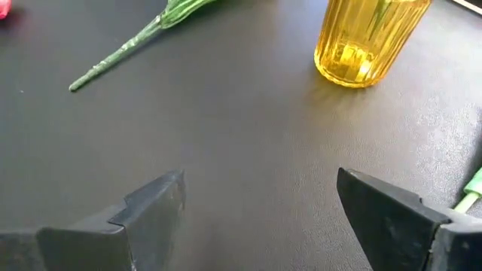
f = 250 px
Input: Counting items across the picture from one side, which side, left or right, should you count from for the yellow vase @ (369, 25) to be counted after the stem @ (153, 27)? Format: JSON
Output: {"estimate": "left"}
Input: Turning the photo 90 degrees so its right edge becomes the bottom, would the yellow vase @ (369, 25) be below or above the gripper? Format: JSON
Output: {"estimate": "below"}
